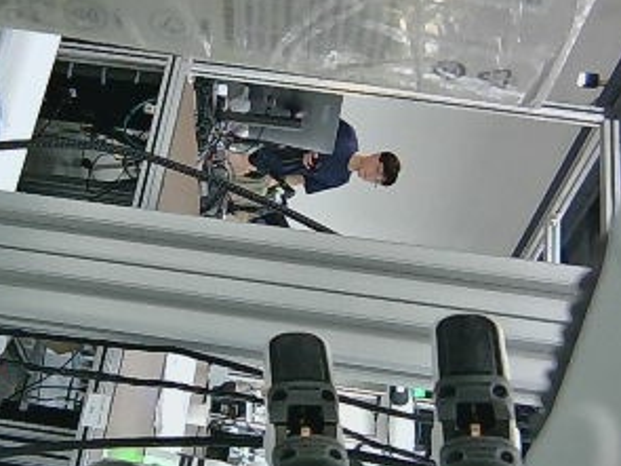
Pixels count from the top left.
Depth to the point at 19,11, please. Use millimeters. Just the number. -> 229
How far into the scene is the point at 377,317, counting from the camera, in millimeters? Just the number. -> 437
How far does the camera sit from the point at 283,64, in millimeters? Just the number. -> 229
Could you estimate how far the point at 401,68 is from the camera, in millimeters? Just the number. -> 224
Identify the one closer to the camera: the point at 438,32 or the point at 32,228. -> point at 438,32
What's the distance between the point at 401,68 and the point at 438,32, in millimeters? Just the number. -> 15
